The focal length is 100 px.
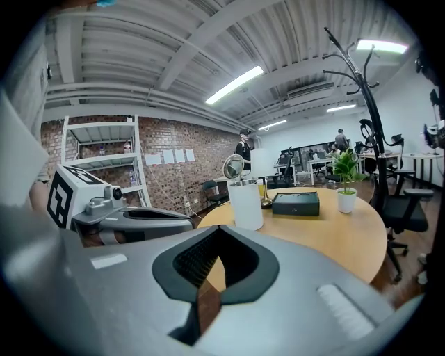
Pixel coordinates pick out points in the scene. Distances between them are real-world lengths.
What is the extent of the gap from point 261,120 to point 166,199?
5.011 metres

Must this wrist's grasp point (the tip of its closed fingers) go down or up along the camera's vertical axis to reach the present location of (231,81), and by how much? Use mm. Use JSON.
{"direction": "up", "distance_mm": 1554}

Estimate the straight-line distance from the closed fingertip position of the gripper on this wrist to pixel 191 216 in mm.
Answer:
2538

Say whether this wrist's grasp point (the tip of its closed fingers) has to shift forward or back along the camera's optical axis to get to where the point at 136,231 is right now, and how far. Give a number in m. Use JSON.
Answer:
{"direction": "back", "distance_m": 0.022}

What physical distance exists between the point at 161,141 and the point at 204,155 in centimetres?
121.9

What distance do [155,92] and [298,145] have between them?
213.84 inches

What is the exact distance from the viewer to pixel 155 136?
6.301 feet

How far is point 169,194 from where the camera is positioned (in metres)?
2.061

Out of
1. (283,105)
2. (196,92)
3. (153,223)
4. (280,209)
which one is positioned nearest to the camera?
(153,223)

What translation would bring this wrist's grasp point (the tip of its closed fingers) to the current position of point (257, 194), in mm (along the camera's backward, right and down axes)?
(-339, 168, 35)

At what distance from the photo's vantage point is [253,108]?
130.79 inches

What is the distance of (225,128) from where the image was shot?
12.118 feet

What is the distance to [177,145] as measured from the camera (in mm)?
2285

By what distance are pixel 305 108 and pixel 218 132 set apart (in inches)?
153.68

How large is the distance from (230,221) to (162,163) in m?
1.958

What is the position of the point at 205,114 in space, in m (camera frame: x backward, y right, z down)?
(-2.591, -0.415, -1.627)

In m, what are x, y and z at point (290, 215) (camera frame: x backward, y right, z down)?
(-0.486, 0.370, 0.215)

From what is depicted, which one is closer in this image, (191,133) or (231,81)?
(231,81)

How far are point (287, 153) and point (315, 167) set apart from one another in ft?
4.780

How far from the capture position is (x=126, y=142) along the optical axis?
1329 mm

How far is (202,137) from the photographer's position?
9.516ft

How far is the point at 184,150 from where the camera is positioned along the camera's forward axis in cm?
243.7

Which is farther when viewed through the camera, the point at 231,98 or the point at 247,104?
the point at 247,104

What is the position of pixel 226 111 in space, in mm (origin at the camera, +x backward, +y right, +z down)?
(-3335, 209, -2198)

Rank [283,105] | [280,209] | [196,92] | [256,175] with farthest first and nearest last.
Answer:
[283,105]
[196,92]
[256,175]
[280,209]

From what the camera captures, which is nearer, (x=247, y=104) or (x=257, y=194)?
(x=257, y=194)

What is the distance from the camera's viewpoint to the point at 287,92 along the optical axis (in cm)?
242.5
